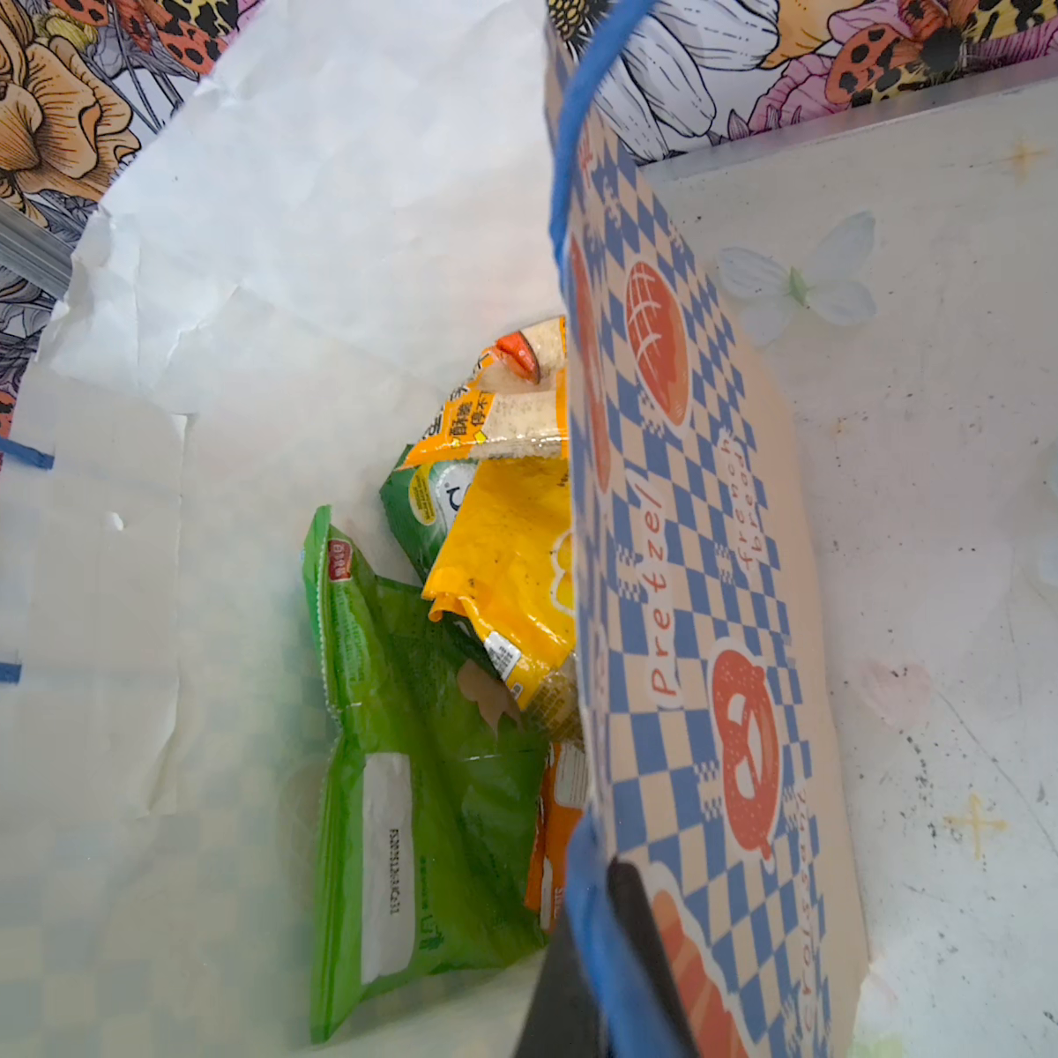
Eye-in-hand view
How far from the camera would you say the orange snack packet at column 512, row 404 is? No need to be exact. In this image, the depth of the orange snack packet at column 512, row 404 is roughly 9 inches.
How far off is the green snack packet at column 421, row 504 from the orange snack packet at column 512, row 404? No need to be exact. The segment joining the orange snack packet at column 512, row 404 and the green snack packet at column 421, row 504 has a length of 4 inches.
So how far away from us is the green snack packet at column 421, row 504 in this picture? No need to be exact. The scene depth at the green snack packet at column 421, row 504 is 12 inches.
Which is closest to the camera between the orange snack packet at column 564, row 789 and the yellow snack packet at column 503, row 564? Between the orange snack packet at column 564, row 789 and the yellow snack packet at column 503, row 564, the one more in the foreground is the yellow snack packet.
